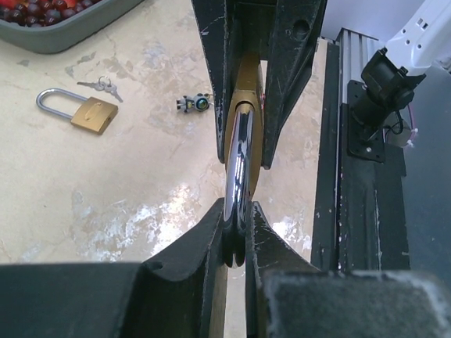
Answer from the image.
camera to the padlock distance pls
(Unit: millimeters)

~460 mm

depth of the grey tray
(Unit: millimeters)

~492 mm

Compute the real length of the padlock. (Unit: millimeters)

~121 mm

